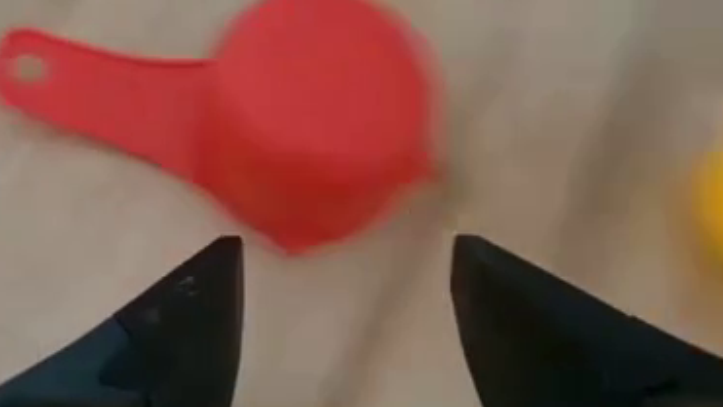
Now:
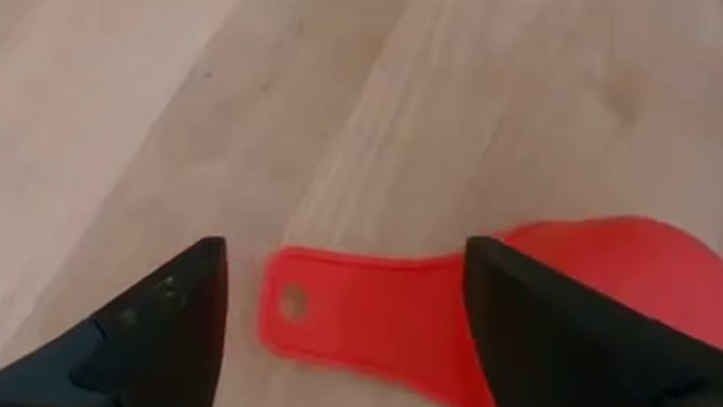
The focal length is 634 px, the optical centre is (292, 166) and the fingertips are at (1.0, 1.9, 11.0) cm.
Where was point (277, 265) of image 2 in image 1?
[12, 39]
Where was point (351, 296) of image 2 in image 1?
[94, 80]
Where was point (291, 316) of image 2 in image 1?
[27, 81]
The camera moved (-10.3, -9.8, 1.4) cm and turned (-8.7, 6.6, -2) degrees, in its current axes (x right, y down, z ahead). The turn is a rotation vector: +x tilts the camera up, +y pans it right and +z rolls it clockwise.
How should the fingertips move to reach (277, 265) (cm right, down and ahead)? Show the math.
In image 1: (12, 39)
Lens distortion: small
With the camera's turn undone = (12, 39) rotated by (8.7, -6.6, 2) degrees = (-89, -89)
Parallax in x = -89 - 277 = -366 px
Pixels from centre = -89 - 292 = -381 px
Depth = (focal length · move right - pixels from centre · move ahead) / parallax = (634 · (-10.3) - (-381) · 1.4) / (-366) = (-6530.2 - (-533.4)) / (-366) = -5996.8 / (-366) = 16.4 cm
Right of the camera = (x - centre x) · depth / focal length = (277 - 292) · 16.4 / 634 = -0.4 cm
Down from the camera = (y - centre y) · depth / focal length = (265 - 166) · 16.4 / 634 = 2.6 cm
From the fingertips = (right, down, depth) - fingertips = (-0.4, 2.6, 16.4) - (1.0, 1.9, 11.0) = (-1.4, 0.7, 5.4) cm
Between the fingers? no
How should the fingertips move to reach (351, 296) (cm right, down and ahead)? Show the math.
In image 1: (94, 80)
Lens distortion: small
With the camera's turn undone = (94, 80) rotated by (8.7, -6.6, 2) degrees = (7, -36)
Parallax in x = 7 - 351 = -344 px
Pixels from centre = 7 - 292 = -285 px
Depth = (focal length · move right - pixels from centre · move ahead) / parallax = (634 · (-10.3) - (-285) · 1.4) / (-344) = (-6530.2 - (-399)) / (-344) = -6131.2 / (-344) = 17.8 cm
Right of the camera = (x - centre x) · depth / focal length = (351 - 292) · 17.8 / 634 = 1.7 cm
Down from the camera = (y - centre y) · depth / focal length = (296 - 166) · 17.8 / 634 = 3.6 cm
From the fingertips = (right, down, depth) - fingertips = (1.7, 3.6, 17.8) - (1.0, 1.9, 11.0) = (0.7, 1.7, 6.8) cm
Between the fingers? no
